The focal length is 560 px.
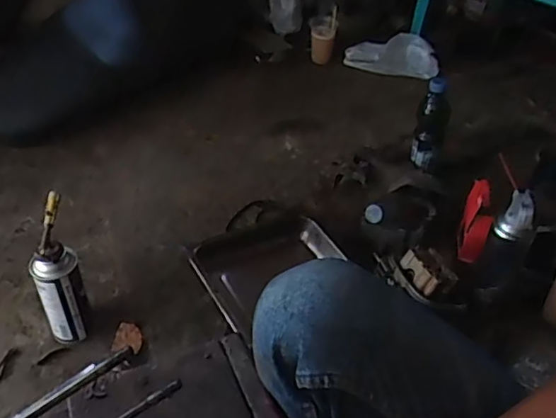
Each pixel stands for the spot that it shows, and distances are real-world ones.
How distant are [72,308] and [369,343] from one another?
2.011ft

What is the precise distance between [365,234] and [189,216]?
347 millimetres

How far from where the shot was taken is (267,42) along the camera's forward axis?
1.576 m

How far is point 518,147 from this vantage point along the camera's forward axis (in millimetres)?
1282

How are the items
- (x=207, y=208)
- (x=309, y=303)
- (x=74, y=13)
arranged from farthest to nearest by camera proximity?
(x=74, y=13) > (x=207, y=208) > (x=309, y=303)

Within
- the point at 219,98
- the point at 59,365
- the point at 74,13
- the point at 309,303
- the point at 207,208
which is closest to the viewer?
the point at 309,303

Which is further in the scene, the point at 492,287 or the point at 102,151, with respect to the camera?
the point at 102,151

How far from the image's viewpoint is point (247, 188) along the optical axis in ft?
3.766

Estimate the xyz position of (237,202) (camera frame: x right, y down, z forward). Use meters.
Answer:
(-0.082, -0.013, 1.130)

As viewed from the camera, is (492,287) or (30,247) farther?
(30,247)

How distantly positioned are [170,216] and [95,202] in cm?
17.7

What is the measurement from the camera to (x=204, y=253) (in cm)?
97.3

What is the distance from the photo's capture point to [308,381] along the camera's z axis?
0.400 meters

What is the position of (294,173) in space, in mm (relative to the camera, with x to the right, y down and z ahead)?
(36, -75, 1213)

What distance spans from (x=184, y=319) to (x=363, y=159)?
50.1cm

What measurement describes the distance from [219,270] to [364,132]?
59.1 centimetres

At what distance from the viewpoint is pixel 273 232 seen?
102.6 cm

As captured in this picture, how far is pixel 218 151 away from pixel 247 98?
37.2 cm

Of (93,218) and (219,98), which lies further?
(219,98)

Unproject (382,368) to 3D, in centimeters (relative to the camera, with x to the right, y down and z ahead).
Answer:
(7.5, 11.5, 40.5)

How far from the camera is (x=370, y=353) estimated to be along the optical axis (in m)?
0.402

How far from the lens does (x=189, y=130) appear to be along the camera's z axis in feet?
4.748

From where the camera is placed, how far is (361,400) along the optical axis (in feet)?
1.321
